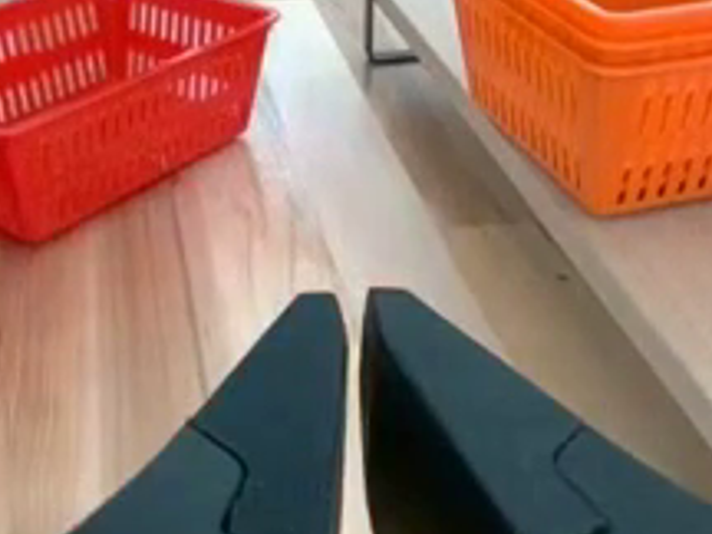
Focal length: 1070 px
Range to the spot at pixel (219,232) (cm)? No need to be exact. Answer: It's 44 cm away.
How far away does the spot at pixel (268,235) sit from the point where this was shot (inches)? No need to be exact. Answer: Depth: 17 in.
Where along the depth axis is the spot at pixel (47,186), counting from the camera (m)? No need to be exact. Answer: It's roughly 0.40 m from the lens.
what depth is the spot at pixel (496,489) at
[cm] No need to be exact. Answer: It's roughly 7 cm from the lens.
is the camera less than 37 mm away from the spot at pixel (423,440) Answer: no
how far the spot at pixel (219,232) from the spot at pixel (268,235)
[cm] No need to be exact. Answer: 2 cm or so.
